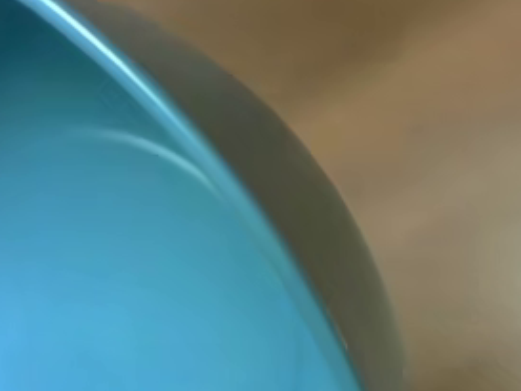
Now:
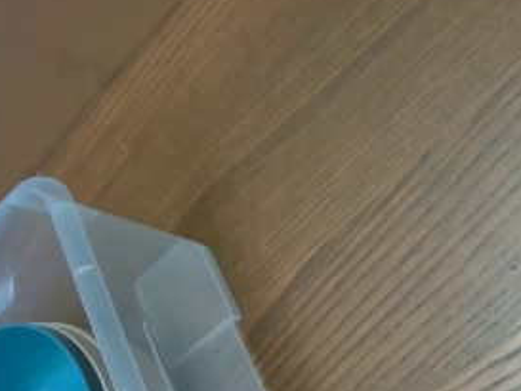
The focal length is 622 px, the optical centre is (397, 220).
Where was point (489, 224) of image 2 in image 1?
out of view
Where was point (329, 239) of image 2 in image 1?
[497, 347]
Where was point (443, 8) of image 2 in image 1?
out of view
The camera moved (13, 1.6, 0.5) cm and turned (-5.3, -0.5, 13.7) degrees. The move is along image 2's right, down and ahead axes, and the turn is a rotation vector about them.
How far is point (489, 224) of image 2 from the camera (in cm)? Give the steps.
Match in image 1: out of view, so can't triangulate
Depth ≈ 37.1 cm
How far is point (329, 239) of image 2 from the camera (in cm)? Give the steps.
Match in image 1: (497, 347)
Lens distortion: small
With the camera's turn undone = (497, 347) rotated by (5.3, 0.5, -13.7) degrees = (521, 261)
Disparity in x = 521 - 329 = 192 px
Pixels from centre = 521 - 397 = 124 px
Depth = (focal length × move right - pixels from centre × move ahead) / disparity = (622 × 13 - 124 × 0.5) / 192 = (8086 - 62) / 192 = 8024 / 192 = 41.8 cm
